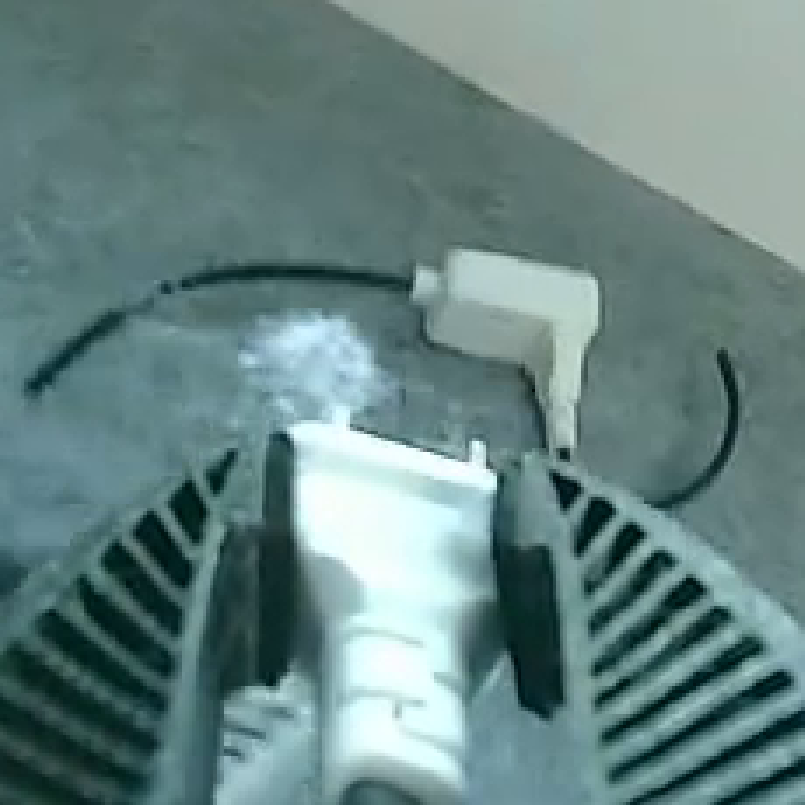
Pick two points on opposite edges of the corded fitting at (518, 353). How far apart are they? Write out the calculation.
Actual span ~ 4.6 cm
Opposite edges: (429, 336), (584, 366)
Apparent span = sqrt((584 - 429)**2 + (366 - 336)**2) = 158 px
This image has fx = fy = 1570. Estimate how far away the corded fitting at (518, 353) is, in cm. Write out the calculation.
Distance from the camera = focal length * actual span / apparent span = 1570 * 4.6 / 158 = 45.7 cm
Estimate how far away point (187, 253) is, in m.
0.455
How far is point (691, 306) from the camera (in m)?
0.508
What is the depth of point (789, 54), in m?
0.552
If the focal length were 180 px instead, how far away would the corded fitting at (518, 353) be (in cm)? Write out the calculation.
Distance from the camera = focal length * actual span / apparent span = 180 * 4.6 / 158 = 5.2 cm
